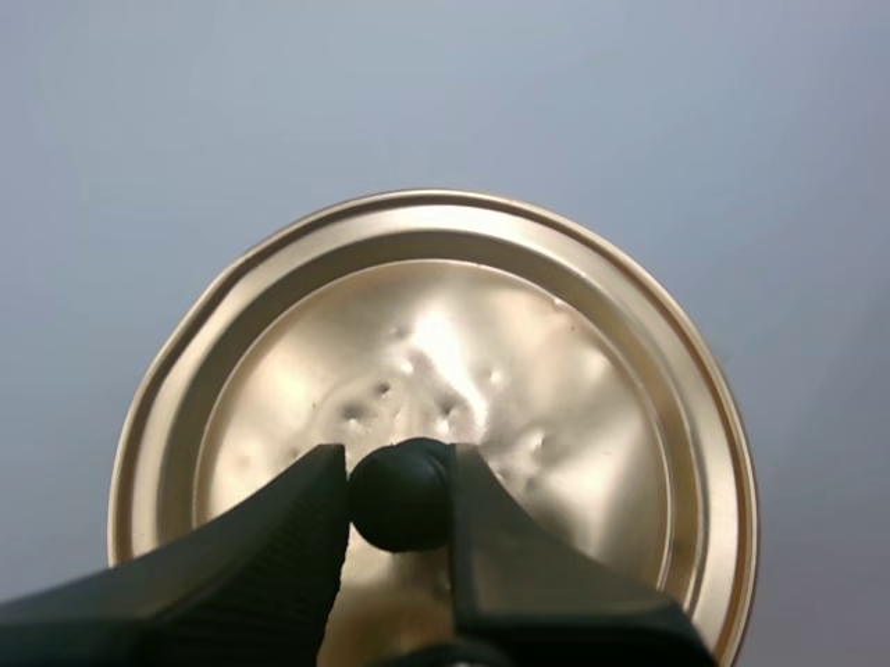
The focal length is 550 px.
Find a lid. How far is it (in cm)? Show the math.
Pixel: (437, 313)
Endpoints: (159, 355), (747, 452)
Span in pixels = √((747 - 159)² + (452 - 355)²) = 596 px
Actual span ≈ 15.6 cm
Distance = focal length × actual span / span in pixels = 550 × 15.6 / 596 = 14.4 cm
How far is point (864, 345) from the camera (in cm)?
42.3
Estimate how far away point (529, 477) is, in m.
0.14
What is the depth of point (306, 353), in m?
0.15
